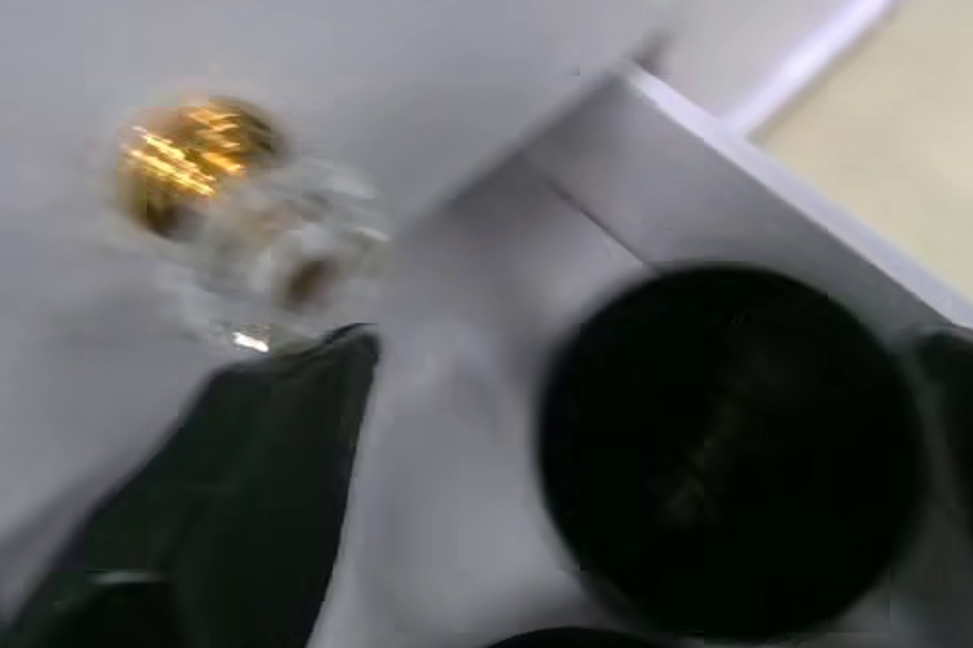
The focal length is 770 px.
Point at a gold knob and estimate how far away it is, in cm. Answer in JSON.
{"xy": [190, 147], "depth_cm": 7.0}
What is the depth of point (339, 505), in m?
0.083
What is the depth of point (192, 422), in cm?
6.8
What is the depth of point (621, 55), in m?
0.121
